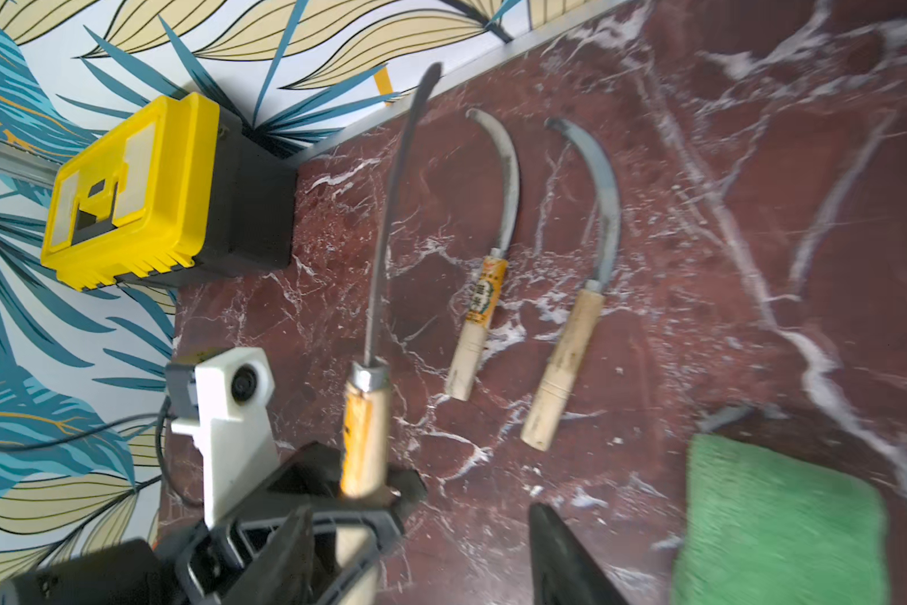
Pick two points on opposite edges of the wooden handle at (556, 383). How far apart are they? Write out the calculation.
Actual size ≈ 12.7 cm
Edge pixels: (532, 446), (592, 291)
Size in the image = √((592 - 532)² + (446 - 291)²) = 166 px
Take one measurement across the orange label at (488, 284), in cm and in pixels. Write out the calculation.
Actual size ≈ 5.9 cm
Edge pixels: (477, 323), (496, 258)
Size in the image = √((496 - 477)² + (323 - 258)²) = 68 px
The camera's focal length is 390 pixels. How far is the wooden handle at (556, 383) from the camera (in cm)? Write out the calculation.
Depth = focal length · actual size / size in the image = 390 · 12.7 / 166 = 29.8 cm
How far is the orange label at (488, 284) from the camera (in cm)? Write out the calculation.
Depth = focal length · actual size / size in the image = 390 · 5.9 / 68 = 33.8 cm
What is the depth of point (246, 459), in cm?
22.2
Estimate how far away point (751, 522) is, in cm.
22.0
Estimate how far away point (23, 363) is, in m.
0.562
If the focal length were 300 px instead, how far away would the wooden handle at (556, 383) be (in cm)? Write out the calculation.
Depth = focal length · actual size / size in the image = 300 · 12.7 / 166 = 23.0 cm
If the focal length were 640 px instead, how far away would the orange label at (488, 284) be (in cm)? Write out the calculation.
Depth = focal length · actual size / size in the image = 640 · 5.9 / 68 = 55.5 cm
